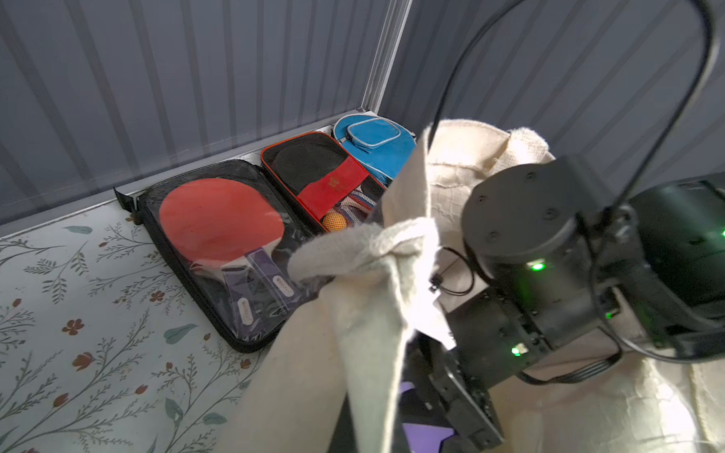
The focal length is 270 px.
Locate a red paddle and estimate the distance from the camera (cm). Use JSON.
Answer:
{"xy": [221, 230], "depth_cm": 38.3}

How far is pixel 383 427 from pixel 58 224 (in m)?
0.489

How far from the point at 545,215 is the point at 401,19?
70.3 centimetres

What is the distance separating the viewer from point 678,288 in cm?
12.9

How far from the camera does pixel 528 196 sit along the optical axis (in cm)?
15.3

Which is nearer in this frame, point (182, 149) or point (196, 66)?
point (196, 66)

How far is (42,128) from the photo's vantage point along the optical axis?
0.325 meters

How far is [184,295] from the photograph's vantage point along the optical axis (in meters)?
0.346

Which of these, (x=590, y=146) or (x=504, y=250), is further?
(x=590, y=146)

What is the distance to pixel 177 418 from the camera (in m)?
0.274

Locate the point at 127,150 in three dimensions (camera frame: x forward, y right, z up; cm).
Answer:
(40.6, -34.2, 10.3)

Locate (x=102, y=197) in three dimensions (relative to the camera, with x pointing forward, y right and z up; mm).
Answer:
(395, -368, 39)

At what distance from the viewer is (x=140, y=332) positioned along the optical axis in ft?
1.014

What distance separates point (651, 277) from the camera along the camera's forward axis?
0.443 feet

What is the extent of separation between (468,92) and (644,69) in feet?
0.985

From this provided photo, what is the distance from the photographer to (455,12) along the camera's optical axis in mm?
598

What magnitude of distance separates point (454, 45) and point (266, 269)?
2.007 feet

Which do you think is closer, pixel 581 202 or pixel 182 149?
pixel 581 202
